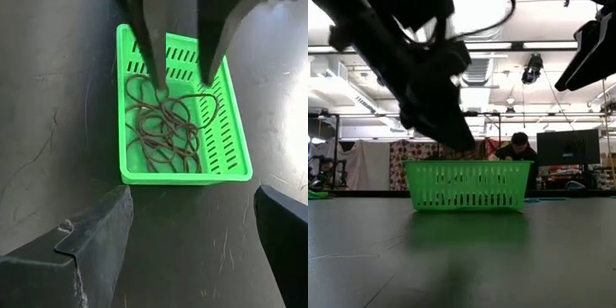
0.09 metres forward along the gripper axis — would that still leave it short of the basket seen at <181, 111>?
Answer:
Yes.
